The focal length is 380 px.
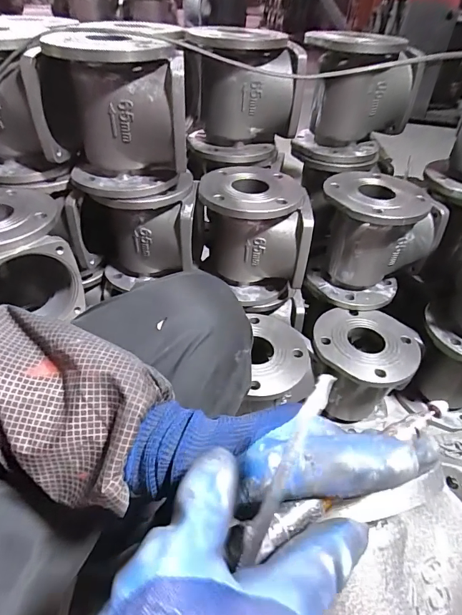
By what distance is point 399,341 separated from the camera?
0.665 meters

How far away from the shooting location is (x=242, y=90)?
0.655 metres

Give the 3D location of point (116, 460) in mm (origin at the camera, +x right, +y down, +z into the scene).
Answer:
(-60, 81, 202)

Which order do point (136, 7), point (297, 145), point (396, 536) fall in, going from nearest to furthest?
1. point (396, 536)
2. point (297, 145)
3. point (136, 7)

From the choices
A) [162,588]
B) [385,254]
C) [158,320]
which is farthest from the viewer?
[385,254]

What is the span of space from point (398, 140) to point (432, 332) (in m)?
1.141

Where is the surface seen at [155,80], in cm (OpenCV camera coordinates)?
(-10.1, -30.3, 51.2)

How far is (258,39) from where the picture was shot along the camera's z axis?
586 mm

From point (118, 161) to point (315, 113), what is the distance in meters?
0.399

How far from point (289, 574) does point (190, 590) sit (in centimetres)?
3.8

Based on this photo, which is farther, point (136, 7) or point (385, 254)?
point (136, 7)

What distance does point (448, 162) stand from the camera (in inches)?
27.35

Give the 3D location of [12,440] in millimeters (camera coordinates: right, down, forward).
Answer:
(-125, 76, 219)

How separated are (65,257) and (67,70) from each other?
24.4 centimetres

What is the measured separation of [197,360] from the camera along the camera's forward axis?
297 mm

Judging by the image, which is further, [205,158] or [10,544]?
[205,158]

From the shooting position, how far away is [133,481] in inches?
8.69

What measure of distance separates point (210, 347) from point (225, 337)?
1.5 centimetres

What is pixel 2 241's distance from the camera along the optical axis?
1.649ft

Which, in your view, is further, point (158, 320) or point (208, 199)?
point (208, 199)

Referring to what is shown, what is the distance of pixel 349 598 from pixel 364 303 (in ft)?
1.821

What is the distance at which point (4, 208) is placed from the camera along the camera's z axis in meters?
0.569

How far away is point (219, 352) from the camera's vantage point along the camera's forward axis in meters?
0.308
